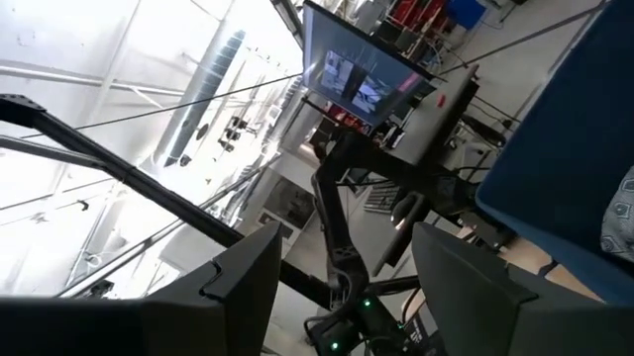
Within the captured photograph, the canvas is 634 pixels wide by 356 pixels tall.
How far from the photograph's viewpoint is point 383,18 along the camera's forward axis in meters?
4.627

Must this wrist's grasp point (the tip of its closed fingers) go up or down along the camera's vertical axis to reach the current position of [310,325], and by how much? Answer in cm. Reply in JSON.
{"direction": "down", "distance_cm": 22.2}

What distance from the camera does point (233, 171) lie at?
15.830ft

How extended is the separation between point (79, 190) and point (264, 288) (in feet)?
13.331

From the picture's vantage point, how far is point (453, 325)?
0.080 metres

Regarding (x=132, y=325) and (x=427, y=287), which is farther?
(x=427, y=287)

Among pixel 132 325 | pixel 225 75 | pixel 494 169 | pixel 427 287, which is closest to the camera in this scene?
pixel 132 325

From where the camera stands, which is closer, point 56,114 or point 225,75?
point 56,114

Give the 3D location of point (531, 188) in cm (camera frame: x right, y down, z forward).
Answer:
(22.5, 0.9, 33.5)

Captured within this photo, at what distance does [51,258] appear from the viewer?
138.96 inches

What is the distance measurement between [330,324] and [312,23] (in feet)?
2.742

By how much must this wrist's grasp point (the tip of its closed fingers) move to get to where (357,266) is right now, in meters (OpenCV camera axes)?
(0.058, 0.132, 0.447)

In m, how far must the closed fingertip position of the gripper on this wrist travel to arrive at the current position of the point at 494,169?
0.297

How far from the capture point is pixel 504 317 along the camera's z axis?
0.201 ft

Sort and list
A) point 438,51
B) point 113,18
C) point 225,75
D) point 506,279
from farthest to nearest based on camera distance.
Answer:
point 438,51 → point 225,75 → point 113,18 → point 506,279

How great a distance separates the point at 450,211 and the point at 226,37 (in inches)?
133.48

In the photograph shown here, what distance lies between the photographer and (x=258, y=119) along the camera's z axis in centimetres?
486.4

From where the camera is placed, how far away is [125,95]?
308.5cm

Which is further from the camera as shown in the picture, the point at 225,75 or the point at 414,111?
the point at 225,75

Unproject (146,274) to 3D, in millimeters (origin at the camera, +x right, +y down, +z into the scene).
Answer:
(-2407, 1336, 4481)

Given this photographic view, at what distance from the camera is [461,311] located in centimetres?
7.6

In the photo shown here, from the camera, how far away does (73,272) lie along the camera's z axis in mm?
4060

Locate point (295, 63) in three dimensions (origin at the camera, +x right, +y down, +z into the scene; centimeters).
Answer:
(-34.0, -182.3, 503.8)

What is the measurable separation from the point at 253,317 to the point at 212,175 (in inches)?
194.89

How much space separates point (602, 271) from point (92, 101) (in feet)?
11.272

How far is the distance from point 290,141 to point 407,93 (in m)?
4.032

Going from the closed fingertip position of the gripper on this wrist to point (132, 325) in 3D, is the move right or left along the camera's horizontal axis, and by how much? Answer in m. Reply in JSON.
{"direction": "left", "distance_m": 0.031}
